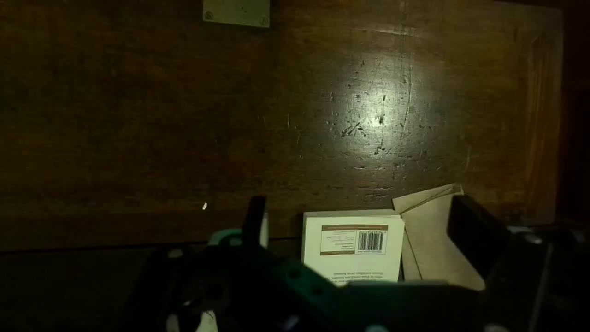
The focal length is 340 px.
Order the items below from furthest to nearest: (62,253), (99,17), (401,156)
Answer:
1. (401,156)
2. (62,253)
3. (99,17)

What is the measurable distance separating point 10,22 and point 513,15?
594mm

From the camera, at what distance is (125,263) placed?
39.7cm

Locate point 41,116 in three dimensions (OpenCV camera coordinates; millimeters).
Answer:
(-273, -55, 361)

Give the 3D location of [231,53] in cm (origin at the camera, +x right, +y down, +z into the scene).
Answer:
(-7.5, -13.2, 38.9)

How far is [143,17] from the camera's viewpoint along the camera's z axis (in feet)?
1.199

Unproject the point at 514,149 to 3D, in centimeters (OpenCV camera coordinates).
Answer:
(31.2, -2.7, 48.6)

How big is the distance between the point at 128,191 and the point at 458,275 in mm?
458

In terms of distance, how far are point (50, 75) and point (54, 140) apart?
0.225 feet

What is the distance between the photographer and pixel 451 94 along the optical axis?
45.4 cm

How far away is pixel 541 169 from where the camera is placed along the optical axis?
501mm

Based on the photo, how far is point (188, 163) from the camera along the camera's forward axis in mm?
399

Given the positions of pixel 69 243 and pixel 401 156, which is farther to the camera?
pixel 401 156

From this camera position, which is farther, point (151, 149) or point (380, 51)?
point (380, 51)

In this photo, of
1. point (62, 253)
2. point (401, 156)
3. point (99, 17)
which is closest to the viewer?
point (99, 17)

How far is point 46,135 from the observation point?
1.197ft

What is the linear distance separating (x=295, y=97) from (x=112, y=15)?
8.46 inches

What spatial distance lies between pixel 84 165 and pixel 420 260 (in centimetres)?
44.3

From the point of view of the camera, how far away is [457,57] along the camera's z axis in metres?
0.447

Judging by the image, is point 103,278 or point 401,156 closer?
point 103,278

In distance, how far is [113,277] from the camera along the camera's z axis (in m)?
0.397

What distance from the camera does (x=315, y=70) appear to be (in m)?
0.411

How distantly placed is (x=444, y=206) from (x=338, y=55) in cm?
25.3
